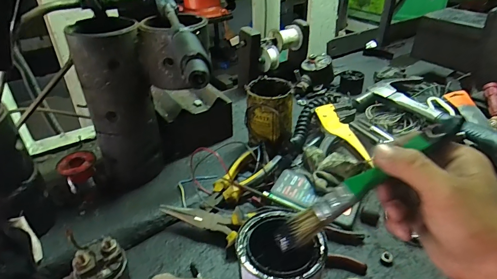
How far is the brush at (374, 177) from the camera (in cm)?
28.7
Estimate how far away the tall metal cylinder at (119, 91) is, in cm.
47.8
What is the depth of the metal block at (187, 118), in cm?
57.6
